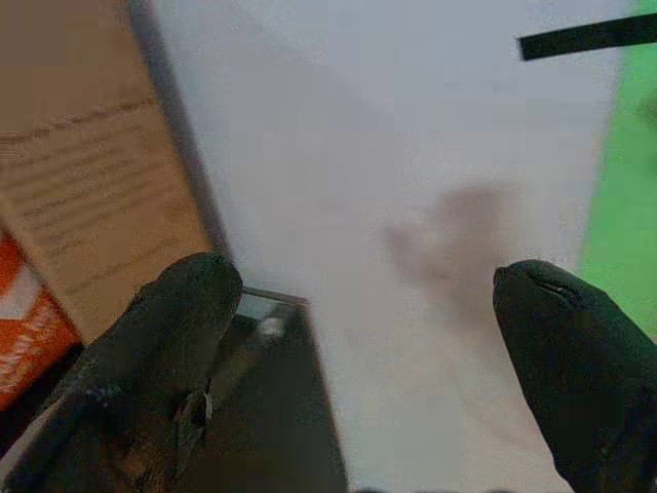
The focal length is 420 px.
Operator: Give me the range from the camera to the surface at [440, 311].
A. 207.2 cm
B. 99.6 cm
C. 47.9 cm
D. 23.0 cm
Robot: C
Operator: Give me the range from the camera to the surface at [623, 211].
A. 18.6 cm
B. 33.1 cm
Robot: B
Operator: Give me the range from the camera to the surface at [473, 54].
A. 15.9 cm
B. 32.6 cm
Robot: B
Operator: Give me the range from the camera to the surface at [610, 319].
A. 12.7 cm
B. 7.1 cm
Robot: B
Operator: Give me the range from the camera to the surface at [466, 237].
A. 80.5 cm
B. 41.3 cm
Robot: B
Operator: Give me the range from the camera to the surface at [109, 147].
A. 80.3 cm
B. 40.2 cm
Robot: B
